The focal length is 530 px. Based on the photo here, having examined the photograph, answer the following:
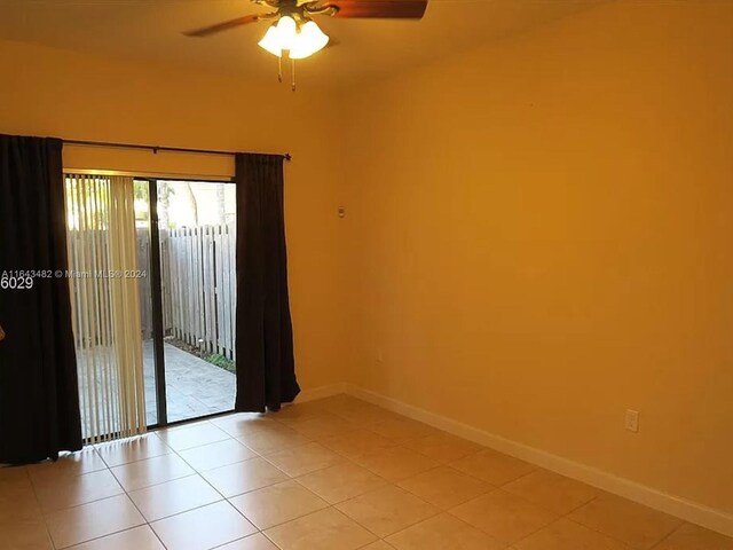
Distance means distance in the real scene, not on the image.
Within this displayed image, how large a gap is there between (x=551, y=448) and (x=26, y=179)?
3638 mm

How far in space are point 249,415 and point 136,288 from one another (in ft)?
4.41

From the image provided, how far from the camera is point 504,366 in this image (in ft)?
11.5

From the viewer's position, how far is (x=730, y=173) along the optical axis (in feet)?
7.99

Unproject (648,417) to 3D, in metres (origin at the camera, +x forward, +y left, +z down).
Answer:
(2.79, -1.48, 0.75)

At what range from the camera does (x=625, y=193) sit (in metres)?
2.82

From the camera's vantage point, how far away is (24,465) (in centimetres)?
336

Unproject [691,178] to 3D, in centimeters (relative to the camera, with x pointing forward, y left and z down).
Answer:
(257, -156, -47)

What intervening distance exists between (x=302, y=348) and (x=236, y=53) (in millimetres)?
2410

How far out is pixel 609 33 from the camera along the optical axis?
2.86 metres

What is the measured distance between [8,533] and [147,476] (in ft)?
2.48

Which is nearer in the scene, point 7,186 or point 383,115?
point 7,186

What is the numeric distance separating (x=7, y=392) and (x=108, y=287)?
873 millimetres

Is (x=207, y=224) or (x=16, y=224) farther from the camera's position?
(x=207, y=224)

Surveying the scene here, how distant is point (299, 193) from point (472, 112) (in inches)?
65.1

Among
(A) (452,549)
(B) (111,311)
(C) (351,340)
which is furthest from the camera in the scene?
(C) (351,340)

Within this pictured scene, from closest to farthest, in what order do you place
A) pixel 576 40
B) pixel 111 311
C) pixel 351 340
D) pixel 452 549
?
pixel 452 549 < pixel 576 40 < pixel 111 311 < pixel 351 340

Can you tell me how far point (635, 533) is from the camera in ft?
8.30

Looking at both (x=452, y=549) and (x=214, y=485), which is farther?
(x=214, y=485)

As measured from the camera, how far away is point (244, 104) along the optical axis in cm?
424

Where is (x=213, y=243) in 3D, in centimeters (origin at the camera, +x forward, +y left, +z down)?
(428, 123, -25)

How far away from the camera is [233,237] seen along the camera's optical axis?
4305 millimetres

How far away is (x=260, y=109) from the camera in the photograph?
433 cm
